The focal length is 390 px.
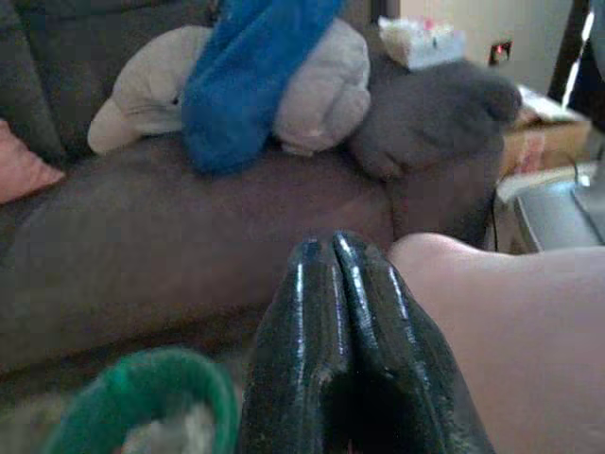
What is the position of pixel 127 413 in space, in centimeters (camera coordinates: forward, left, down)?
(58.9, 27.8, 29.3)

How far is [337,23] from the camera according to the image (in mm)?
664

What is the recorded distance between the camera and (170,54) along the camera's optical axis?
0.785 metres

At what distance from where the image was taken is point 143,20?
2.849 ft

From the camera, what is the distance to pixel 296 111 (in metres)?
0.643

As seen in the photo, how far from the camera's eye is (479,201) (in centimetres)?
68.7

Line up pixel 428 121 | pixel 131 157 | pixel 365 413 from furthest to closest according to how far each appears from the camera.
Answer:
pixel 131 157, pixel 428 121, pixel 365 413

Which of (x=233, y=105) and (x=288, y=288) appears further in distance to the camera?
(x=233, y=105)

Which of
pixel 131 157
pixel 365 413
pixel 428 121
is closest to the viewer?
pixel 365 413

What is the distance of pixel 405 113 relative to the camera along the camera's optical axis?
586 mm

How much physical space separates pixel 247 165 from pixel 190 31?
13.91 inches

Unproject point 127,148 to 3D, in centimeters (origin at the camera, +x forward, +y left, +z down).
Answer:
(83.7, 39.3, -17.0)

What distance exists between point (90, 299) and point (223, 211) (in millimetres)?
252

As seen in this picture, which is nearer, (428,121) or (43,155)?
(428,121)

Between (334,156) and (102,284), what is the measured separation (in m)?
0.438

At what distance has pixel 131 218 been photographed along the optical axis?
2.085ft

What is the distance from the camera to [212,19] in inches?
33.87

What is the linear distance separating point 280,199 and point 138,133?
428 mm

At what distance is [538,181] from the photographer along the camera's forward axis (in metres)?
0.678

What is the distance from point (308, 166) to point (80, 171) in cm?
50.0

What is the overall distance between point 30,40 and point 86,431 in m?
0.848

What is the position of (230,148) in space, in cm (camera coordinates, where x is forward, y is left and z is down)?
(63.5, 12.6, -12.7)

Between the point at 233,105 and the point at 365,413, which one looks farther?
the point at 233,105
